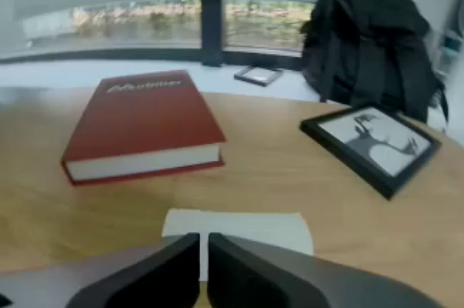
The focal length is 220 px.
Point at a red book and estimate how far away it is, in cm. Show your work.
Pixel: (150, 124)
Edge pixels: (72, 133), (211, 116)
Span in the image = sqrt((211 - 72)^2 + (133 - 116)^2) = 140 px
Real span ≈ 16.7 cm
Depth = focal length * real span / span in the image = 220 * 16.7 / 140 = 26.2 cm
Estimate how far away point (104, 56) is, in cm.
81.8
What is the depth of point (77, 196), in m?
0.20
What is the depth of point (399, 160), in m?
0.22
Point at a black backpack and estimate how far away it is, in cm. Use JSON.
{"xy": [366, 50], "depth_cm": 43.5}
